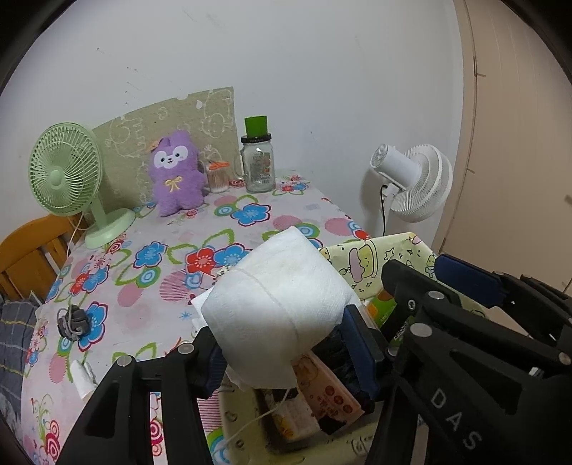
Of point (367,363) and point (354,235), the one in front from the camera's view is point (367,363).
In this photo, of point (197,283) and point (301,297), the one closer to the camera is point (301,297).
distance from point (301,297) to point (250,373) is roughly 46 mm
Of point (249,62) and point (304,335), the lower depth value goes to point (304,335).
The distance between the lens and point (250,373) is 91 mm.
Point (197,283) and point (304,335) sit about 243 mm from each other.
